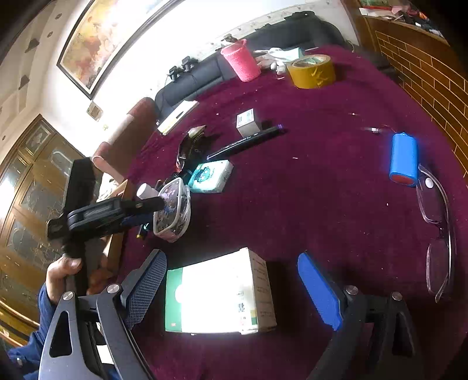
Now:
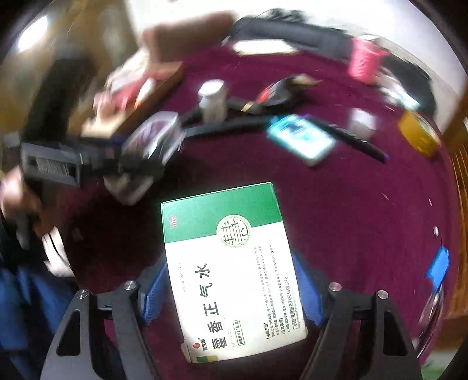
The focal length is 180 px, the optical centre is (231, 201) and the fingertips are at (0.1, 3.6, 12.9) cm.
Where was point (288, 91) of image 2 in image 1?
[191, 148]
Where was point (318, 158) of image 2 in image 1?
[223, 181]
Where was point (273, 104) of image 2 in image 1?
[182, 167]
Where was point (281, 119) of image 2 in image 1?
[193, 172]
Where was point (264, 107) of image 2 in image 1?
[179, 174]
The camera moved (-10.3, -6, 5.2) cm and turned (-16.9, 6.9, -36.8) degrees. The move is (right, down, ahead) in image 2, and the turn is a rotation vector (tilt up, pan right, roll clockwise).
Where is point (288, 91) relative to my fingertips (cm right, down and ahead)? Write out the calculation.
Match in image 1: (191, 148)
Lens distortion: too large to triangulate
Estimated depth: about 24.5 cm
Right of the camera: about 9.5 cm
Down from the camera: about -18.1 cm
Offset = (right, down, depth) - fingertips = (9.5, -18.1, 24.5) - (0.1, 3.6, 12.9) = (9.4, -21.7, 11.6) cm
Between the fingers? no
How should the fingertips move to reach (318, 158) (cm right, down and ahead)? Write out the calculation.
Match in image 1: (223, 181)
Lens distortion: too large to triangulate
Estimated depth: about 19.8 cm
Right of the camera: about 10.8 cm
Down from the camera: about -5.3 cm
Offset = (right, down, depth) - fingertips = (10.8, -5.3, 19.8) - (0.1, 3.6, 12.9) = (10.7, -8.9, 6.9) cm
Between the fingers? no
